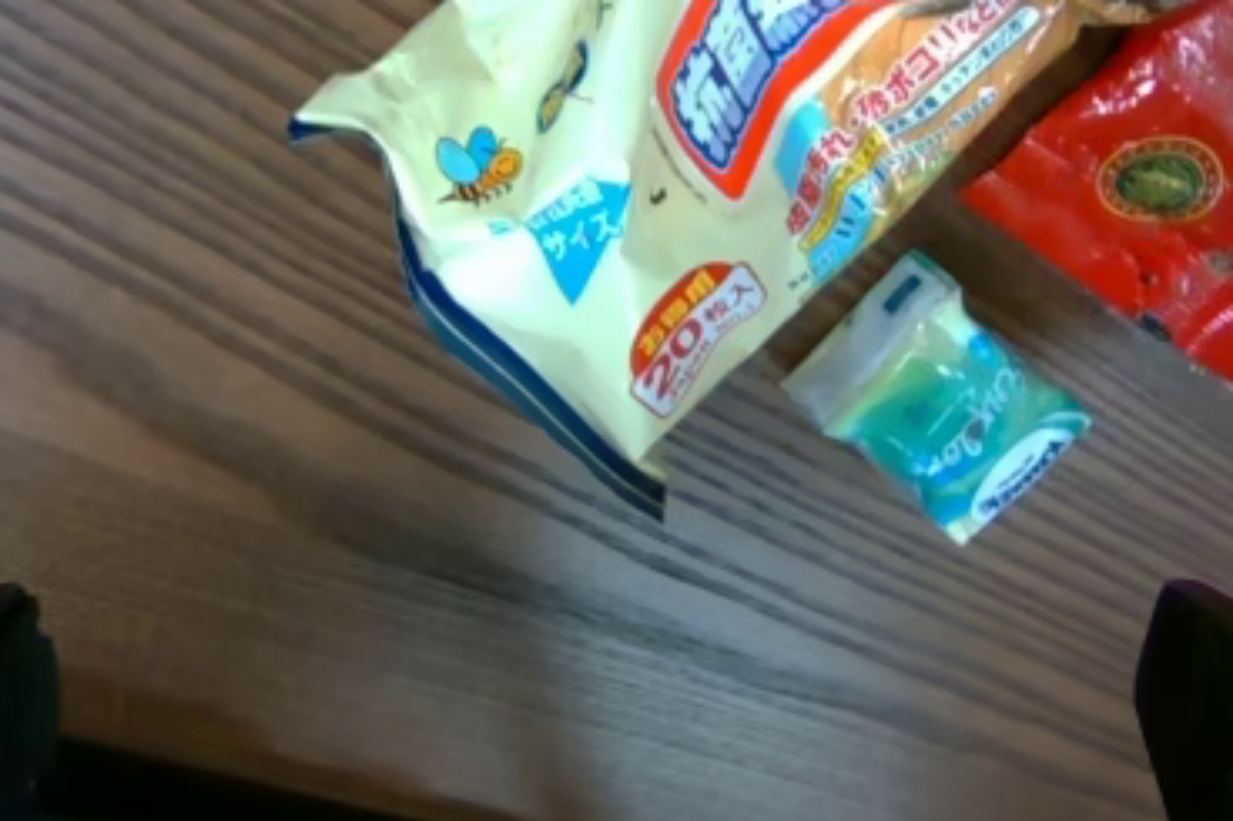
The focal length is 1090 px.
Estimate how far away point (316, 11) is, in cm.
23.2
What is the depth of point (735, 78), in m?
0.233
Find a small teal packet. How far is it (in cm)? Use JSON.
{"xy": [913, 387], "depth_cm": 27.2}
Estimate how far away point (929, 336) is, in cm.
27.0
